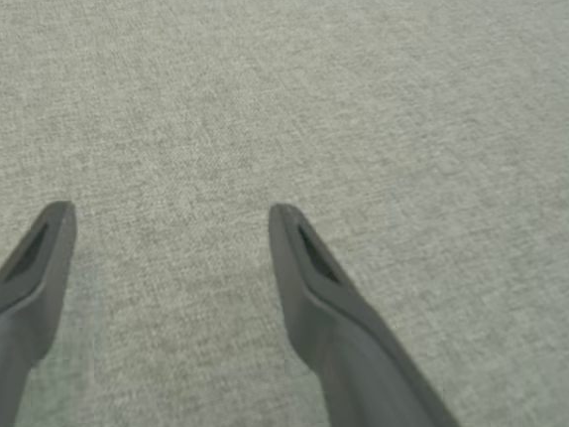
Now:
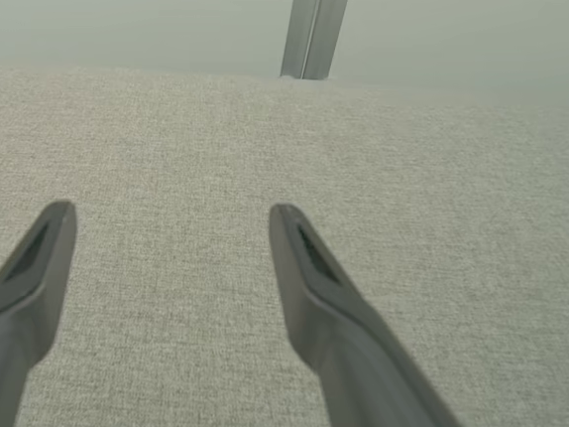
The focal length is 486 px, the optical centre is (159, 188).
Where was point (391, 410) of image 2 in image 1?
on the gripper
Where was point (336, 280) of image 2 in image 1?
on the gripper
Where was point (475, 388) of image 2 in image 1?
out of view
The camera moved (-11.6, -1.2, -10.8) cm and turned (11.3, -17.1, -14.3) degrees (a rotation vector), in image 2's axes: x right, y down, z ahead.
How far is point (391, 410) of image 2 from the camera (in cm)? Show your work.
Match in image 1: it moves with the camera, so can't triangulate
Depth ≈ 6.2 cm
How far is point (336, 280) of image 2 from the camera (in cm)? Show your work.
Match in image 1: it moves with the camera, so can't triangulate
Depth ≈ 8.3 cm
